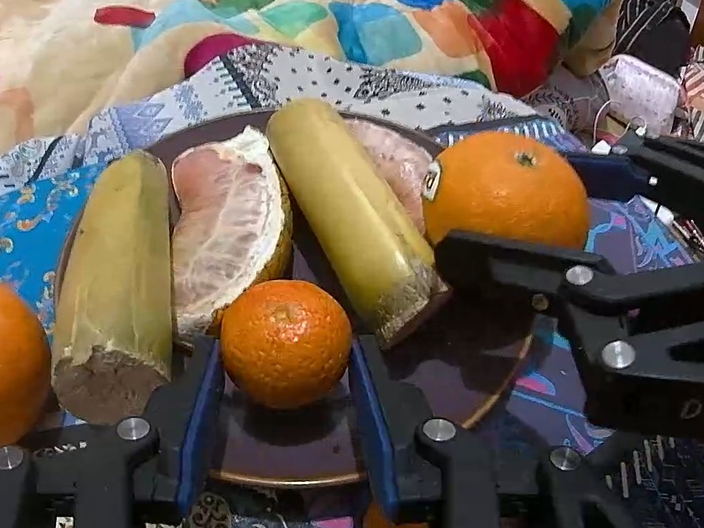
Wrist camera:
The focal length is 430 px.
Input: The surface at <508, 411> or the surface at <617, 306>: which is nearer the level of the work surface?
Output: The surface at <508, 411>.
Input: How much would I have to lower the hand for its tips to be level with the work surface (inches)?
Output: ~0.7 inches.
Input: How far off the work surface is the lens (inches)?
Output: ~5.5 inches.
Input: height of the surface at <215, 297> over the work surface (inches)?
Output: ~0.9 inches.
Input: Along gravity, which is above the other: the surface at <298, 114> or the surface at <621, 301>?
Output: The surface at <621, 301>.
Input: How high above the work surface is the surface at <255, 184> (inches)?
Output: ~0.9 inches.
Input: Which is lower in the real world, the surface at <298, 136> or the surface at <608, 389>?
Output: The surface at <298, 136>.
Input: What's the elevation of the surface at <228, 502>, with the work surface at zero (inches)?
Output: ~0.0 inches.
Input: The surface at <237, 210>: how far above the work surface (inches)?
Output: ~0.9 inches.
